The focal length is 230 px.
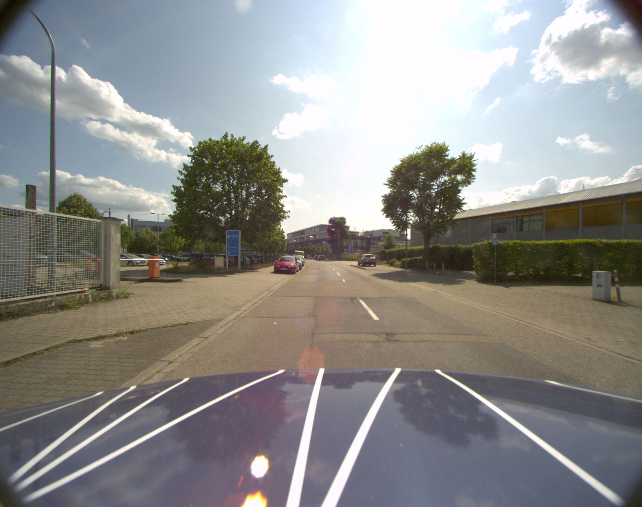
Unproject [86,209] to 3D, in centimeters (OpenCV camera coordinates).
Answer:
(-2554, -500, 2446)

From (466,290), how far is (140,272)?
2277 cm

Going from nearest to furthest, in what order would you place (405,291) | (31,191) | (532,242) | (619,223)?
(31,191) → (405,291) → (619,223) → (532,242)

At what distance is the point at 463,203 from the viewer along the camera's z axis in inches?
813

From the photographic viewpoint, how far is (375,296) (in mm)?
9921

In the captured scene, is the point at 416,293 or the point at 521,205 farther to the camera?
the point at 521,205

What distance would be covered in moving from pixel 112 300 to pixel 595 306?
1476cm

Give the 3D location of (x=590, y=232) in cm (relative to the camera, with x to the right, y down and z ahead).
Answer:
(2707, -234, 2272)

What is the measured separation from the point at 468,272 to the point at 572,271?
30.8 feet

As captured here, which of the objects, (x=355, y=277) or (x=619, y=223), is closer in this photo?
(x=355, y=277)

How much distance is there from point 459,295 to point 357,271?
51.2 ft

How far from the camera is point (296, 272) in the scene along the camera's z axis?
20722 millimetres

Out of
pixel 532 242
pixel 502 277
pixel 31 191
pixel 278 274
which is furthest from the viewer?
pixel 532 242

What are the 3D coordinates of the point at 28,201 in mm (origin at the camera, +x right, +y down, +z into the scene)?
(-9157, -1707, 7021)

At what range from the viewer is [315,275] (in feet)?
59.5

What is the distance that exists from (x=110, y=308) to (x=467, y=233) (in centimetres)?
3926

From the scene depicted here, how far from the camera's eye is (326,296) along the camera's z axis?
9786 mm

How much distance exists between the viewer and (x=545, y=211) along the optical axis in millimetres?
25814

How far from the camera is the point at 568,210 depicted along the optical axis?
78.7ft

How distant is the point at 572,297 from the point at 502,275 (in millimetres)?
2904

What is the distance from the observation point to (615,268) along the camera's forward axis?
39.5 feet

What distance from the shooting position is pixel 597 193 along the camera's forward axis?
2365 cm

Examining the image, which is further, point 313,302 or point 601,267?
point 601,267
